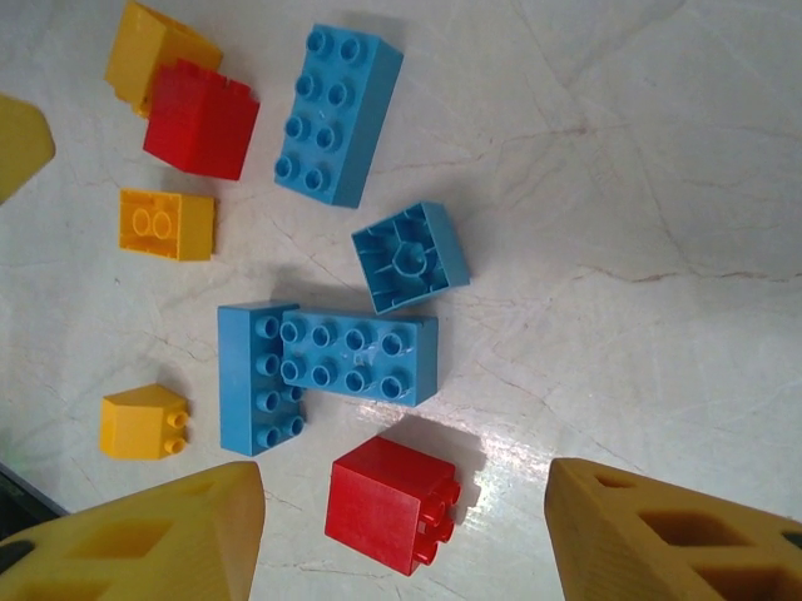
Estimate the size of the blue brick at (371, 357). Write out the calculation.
True size ~ 6.6 cm
Edges: (284, 352), (437, 362)
Apparent size = sqrt((437 - 284)**2 + (362 - 352)**2) = 153 px
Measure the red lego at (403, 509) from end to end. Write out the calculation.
True size ~ 5.1 cm
Edges: (331, 483), (452, 528)
Apparent size = sqrt((452 - 331)**2 + (528 - 483)**2) = 129 px
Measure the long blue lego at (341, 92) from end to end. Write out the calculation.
True size ~ 6.2 cm
Edges: (310, 197), (359, 33)
Apparent size = sqrt((359 - 310)**2 + (197 - 33)**2) = 171 px
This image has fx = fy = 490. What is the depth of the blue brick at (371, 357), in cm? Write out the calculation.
Depth = focal length * true size / apparent size = 490 * 6.6 / 153 = 21.1 cm
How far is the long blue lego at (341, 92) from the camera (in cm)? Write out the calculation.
Depth = focal length * true size / apparent size = 490 * 6.2 / 171 = 17.8 cm
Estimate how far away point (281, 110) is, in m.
0.22
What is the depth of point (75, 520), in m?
0.07
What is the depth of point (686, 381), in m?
0.15
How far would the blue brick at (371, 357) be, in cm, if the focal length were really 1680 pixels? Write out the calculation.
Depth = focal length * true size / apparent size = 1680 * 6.6 / 153 = 72.5 cm
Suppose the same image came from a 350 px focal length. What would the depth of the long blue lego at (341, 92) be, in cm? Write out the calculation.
Depth = focal length * true size / apparent size = 350 * 6.2 / 171 = 12.7 cm
